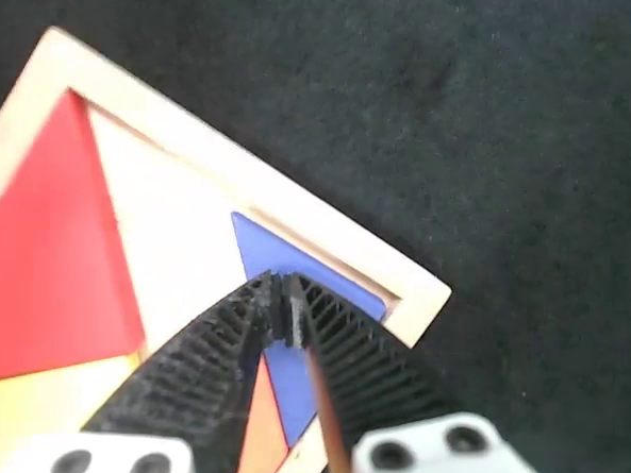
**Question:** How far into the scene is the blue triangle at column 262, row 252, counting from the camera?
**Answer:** Approximately 13.3 centimetres.

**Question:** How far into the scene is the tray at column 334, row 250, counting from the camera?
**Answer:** The tray at column 334, row 250 sits about 13.2 centimetres away.

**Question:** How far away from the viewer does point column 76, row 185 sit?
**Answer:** About 12.3 centimetres from the camera.

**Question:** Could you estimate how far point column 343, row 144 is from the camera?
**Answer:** Estimated at 13.1 centimetres.

